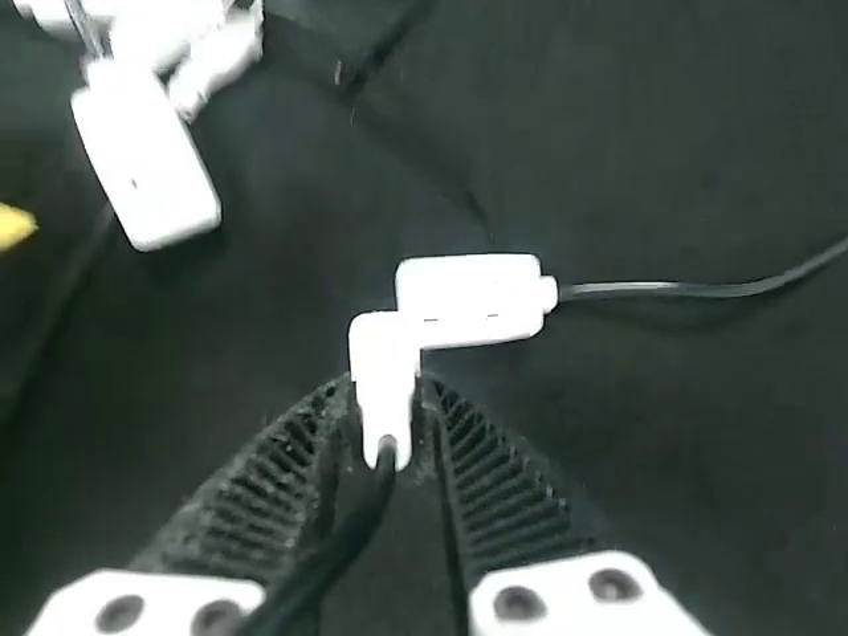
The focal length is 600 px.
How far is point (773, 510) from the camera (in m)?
0.242
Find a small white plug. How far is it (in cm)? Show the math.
Location: (380, 337)
Edges: (355, 390), (414, 390)
Span in pixels = 414 - 355 = 59 px
Physical span ≈ 1.2 cm
Distance from the camera = focal length · physical span / span in pixels = 600 · 1.2 / 59 = 12.2 cm
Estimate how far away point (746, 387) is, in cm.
24.2
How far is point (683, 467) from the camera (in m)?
0.237
